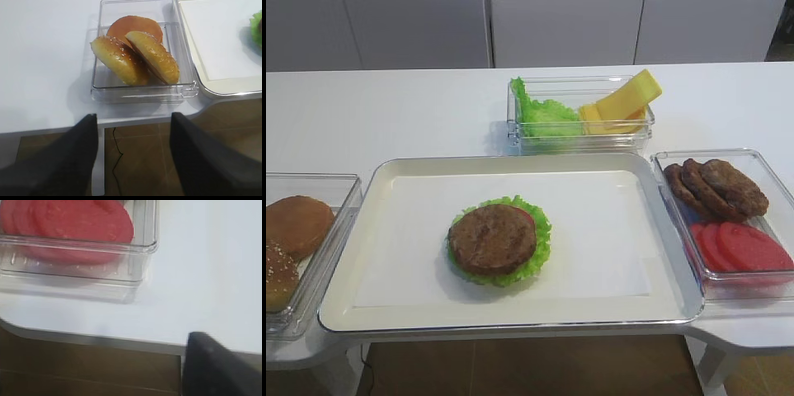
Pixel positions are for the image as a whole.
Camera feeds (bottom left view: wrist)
Judging by depth only, is point (x=38, y=388) nearer to the viewer than point (x=66, y=341)? Write 1 for yes and 0 for no. Answer: 0
Judging by depth only, is point (x=149, y=331) nearer to the viewer than point (x=227, y=357)? Write 1 for yes and 0 for no. Answer: 0
Judging by depth only, is point (x=230, y=373) nearer to the viewer than point (x=229, y=231)? Write 1 for yes and 0 for no. Answer: 1
